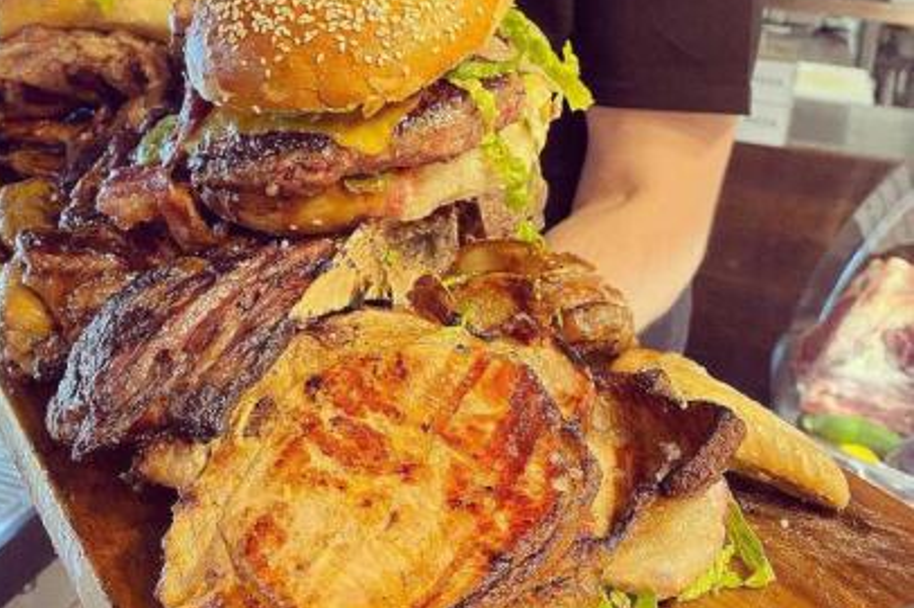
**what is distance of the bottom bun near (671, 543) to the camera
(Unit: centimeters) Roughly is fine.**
I'd estimate 59 cm.

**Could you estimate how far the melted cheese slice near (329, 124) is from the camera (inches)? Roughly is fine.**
I'd estimate 26 in.

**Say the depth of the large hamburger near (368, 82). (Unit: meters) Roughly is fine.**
Approximately 0.63 m.

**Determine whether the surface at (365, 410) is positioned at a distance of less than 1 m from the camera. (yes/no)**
Yes

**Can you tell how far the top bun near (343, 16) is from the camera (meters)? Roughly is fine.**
0.63 m, roughly.

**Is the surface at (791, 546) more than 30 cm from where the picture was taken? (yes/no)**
Yes

